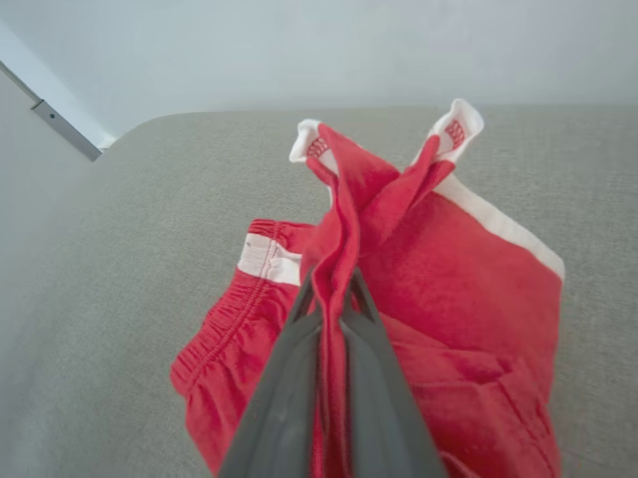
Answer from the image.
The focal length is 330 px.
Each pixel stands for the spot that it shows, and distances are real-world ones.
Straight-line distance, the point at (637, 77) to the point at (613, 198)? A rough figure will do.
26 cm

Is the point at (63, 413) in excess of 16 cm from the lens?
yes

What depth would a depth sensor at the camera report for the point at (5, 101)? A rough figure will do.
96 cm

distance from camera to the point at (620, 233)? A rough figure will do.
18 cm

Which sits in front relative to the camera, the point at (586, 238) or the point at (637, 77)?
the point at (586, 238)

